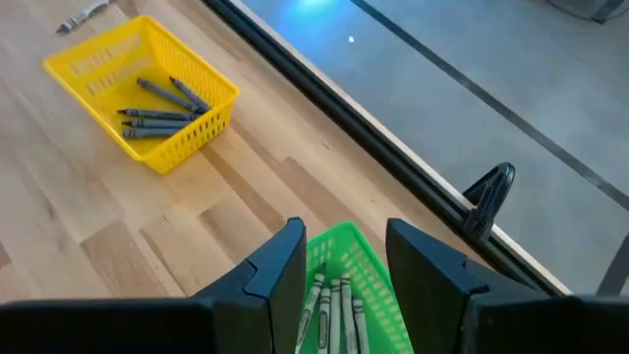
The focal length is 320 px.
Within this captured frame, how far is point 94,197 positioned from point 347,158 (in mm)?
253

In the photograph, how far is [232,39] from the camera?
41.8 centimetres

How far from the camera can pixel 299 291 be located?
0.087m

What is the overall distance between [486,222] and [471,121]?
1442 mm

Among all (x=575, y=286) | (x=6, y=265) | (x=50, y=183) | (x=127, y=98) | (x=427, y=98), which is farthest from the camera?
(x=427, y=98)

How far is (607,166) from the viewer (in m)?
1.557

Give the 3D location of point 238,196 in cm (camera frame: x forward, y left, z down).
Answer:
(31.9, 8.2, 1.9)

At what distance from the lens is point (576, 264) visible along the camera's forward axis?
50.69 inches

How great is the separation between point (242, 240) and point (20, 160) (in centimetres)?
23.0

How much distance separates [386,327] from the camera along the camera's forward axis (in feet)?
0.876

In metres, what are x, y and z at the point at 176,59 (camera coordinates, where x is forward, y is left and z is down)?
(0.346, 0.157, -0.128)

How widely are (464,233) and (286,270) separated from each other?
29.9cm

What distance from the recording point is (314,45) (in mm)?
1684

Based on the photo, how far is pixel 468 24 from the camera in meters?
1.953

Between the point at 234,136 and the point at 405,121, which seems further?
the point at 405,121

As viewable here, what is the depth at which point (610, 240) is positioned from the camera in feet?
4.465

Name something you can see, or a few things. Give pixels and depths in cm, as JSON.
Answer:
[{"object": "green bin", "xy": [359, 258], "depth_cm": 26.6}, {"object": "stray grey crayon", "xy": [81, 15], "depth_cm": 40.3}]

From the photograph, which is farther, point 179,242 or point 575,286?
point 575,286
